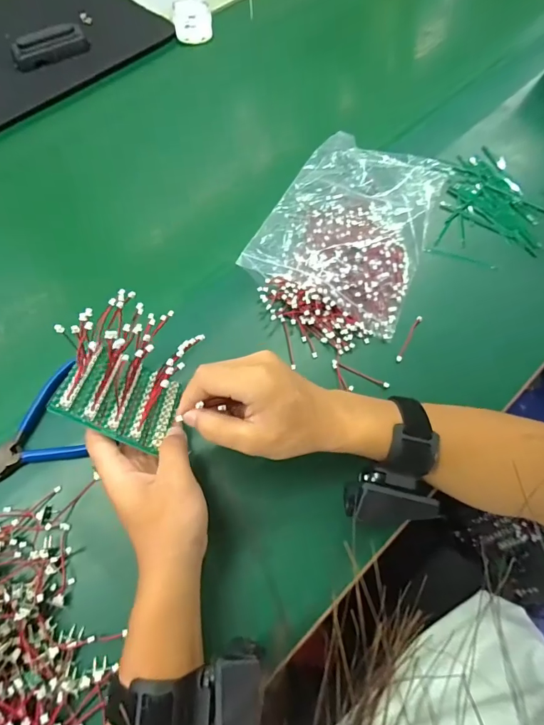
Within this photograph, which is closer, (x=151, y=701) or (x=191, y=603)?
(x=151, y=701)

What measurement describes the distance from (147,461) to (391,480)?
0.624 ft

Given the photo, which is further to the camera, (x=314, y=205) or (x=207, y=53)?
(x=207, y=53)

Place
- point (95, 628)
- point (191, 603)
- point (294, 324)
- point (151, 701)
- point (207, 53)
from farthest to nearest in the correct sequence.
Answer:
point (207, 53), point (294, 324), point (95, 628), point (191, 603), point (151, 701)

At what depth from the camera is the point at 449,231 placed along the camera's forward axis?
46.3 centimetres

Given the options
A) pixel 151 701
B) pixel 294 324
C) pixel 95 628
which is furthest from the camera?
pixel 294 324

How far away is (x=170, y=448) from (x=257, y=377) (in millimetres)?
89

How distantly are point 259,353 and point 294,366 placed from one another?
0.365 feet

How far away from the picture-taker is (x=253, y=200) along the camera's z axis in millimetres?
726

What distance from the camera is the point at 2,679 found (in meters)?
0.28

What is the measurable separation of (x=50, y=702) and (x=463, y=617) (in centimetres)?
40.4

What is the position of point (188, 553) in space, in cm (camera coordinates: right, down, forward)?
(-5.6, 12.9, 26.9)

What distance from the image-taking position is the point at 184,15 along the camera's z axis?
0.64m

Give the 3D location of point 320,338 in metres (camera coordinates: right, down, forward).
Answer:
(0.048, -0.024, 0.405)

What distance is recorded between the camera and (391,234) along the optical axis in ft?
1.45

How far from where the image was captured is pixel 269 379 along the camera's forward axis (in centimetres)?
27.2

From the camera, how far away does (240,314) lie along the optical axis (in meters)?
0.42

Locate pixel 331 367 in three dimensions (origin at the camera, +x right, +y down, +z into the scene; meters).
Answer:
(0.057, 0.005, 0.396)

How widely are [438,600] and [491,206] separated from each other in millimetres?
483

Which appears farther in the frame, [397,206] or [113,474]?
[397,206]

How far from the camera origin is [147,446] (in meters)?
0.31

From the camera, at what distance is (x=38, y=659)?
0.28 meters

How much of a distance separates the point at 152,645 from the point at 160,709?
3.3 cm
